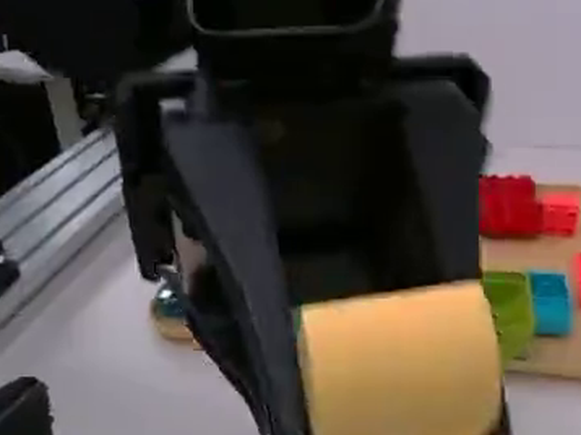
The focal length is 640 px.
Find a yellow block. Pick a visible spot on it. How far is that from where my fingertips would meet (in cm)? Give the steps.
Where the fingertips would meet: at (329, 409), depth: about 9.5 cm
Yellow block: at (400, 367), depth: about 10.2 cm
Forward = object depth - fingertip depth = 10.2 - 9.5 = 0.7 cm
Right of the fingertips: about 1.1 cm
Down from the fingertips: about -0.4 cm
Straight-line distance = sqrt(forward^2 + right^2 + down^2) = sqrt(0.7^2 + 1.1^2 + (-0.4)^2) = 1.4 cm
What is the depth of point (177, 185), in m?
0.142
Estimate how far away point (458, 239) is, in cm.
13.7
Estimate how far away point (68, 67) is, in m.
0.237
